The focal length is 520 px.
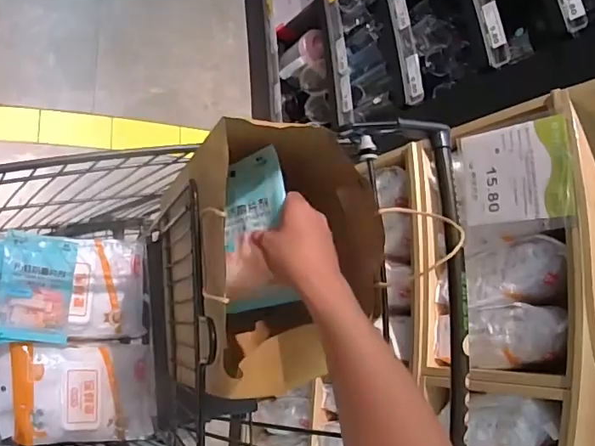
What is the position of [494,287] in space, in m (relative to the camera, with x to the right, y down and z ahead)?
(0.312, 0.084, 0.771)

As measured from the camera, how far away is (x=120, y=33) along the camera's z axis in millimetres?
1409

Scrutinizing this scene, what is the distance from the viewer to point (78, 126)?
4.196ft

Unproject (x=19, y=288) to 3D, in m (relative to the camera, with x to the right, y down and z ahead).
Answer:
(-0.408, 0.091, 0.691)

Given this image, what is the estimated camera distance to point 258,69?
61.68 inches

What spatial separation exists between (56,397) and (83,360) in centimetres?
7.3

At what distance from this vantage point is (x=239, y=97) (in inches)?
61.83

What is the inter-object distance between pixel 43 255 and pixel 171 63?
3.036ft

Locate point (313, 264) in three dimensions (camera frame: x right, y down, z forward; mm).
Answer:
(14, 37, 470)

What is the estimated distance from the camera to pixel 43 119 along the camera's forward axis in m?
1.233

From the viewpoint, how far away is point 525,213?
0.705 m

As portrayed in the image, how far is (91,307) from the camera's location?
2.556 ft

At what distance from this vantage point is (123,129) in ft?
4.433

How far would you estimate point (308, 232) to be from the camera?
1.606 feet
